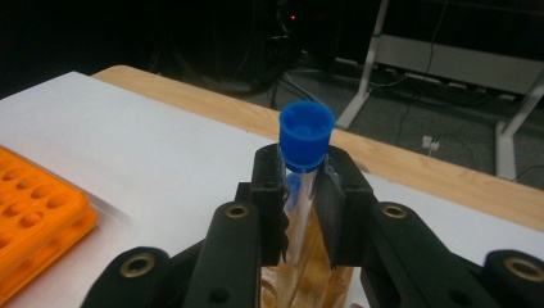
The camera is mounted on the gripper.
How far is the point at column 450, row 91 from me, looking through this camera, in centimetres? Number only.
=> 179.5
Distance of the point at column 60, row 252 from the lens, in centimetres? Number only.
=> 24.1
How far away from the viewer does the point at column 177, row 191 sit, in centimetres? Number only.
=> 31.5
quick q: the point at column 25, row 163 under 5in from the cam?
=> no
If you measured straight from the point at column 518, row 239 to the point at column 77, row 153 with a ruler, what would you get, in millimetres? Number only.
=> 515
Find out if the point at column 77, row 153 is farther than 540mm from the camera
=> no
